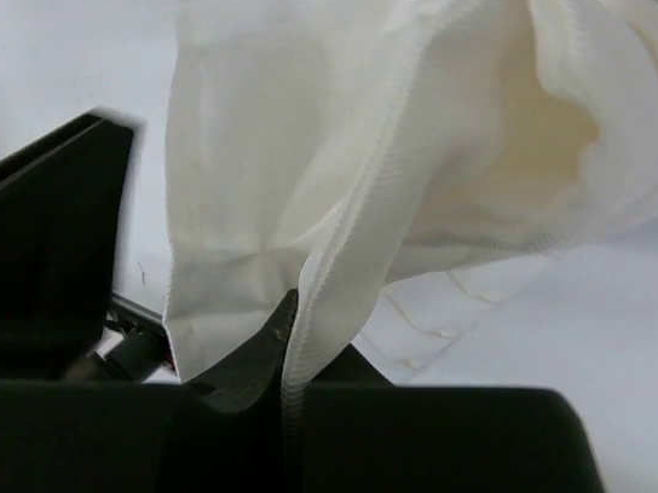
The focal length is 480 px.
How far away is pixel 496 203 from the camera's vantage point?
0.224 meters

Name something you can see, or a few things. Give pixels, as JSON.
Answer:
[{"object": "fabric", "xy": [413, 111]}]

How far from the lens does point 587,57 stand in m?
0.169

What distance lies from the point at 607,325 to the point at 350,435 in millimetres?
252

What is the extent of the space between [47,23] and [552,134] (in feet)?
1.280

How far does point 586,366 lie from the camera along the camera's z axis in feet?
0.862

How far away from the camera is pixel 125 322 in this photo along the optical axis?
66.2 cm

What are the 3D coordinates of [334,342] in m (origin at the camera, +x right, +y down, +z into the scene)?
(0.001, 0.020, 0.101)

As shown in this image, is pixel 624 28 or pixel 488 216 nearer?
pixel 624 28

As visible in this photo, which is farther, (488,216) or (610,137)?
(488,216)

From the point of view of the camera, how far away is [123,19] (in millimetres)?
319

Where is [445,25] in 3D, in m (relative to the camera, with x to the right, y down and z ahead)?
(0.046, -0.087, 0.184)

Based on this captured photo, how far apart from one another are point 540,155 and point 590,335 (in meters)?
0.108

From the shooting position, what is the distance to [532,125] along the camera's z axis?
0.199m

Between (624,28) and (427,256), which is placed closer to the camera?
(624,28)

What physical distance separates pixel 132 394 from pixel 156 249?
49.6 cm

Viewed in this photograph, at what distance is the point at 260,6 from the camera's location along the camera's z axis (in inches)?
9.63

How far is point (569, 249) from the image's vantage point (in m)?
0.225
